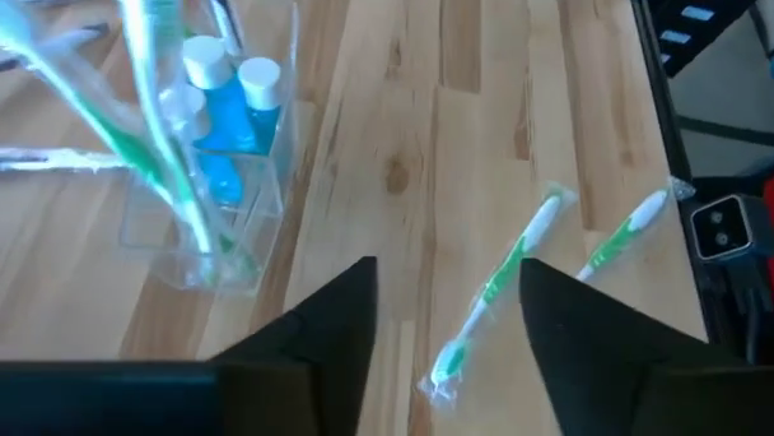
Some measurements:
Figure out the distance from the fingertips to the toothbrush at pixel <451, 360>. Roughly is fine.
Answer: 173 mm
what's the side-to-side gap from the fingers to the white cap at pixel <259, 72>
Roughly is fine.
Answer: 93 mm to the left
Still short of the white cap at pixel <259, 72> after the jaws advance 70 mm straight ahead? (Y/N)
Answer: Y
